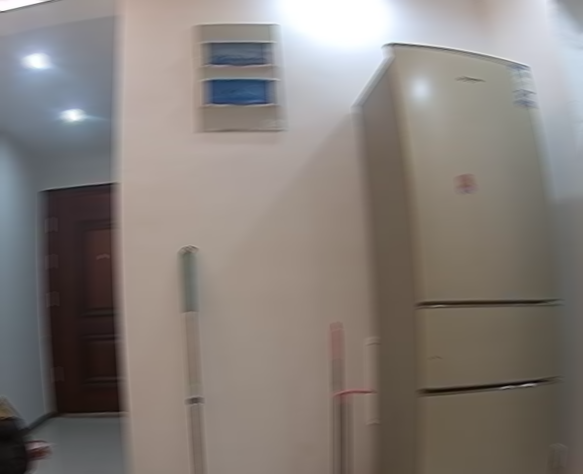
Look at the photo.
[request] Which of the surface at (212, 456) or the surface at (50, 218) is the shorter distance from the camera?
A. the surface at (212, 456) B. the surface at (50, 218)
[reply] A
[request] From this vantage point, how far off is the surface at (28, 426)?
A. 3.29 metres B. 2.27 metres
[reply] A
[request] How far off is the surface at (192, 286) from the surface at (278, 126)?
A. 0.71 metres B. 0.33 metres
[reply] A
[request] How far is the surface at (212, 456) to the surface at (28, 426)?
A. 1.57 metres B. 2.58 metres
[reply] B
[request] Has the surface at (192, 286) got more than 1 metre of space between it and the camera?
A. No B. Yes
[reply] B
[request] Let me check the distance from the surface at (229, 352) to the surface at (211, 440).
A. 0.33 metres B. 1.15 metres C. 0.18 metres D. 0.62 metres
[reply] A
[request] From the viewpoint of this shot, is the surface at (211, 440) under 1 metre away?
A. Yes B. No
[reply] B
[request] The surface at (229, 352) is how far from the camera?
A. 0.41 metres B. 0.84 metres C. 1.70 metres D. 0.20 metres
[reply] C
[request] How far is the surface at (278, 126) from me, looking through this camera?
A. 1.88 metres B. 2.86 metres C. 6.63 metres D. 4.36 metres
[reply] A
